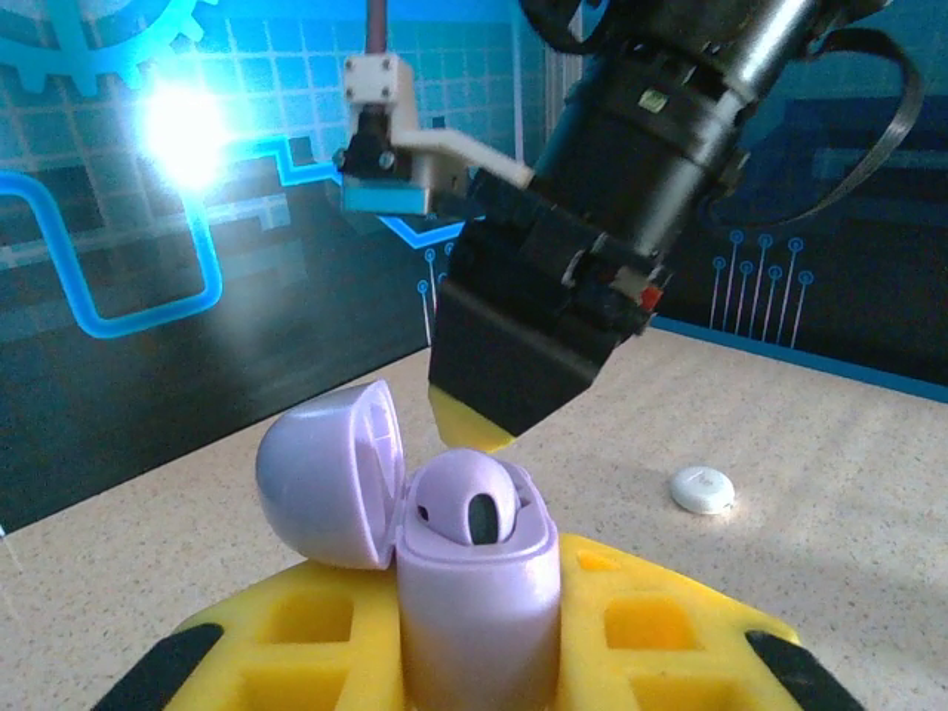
**Question:** To move the white disc to the centre of the picture, should it be slid right or left?
**Answer:** left

**Question:** Should the operator aim the camera further left or right to frame the white disc in the middle?
**Answer:** right

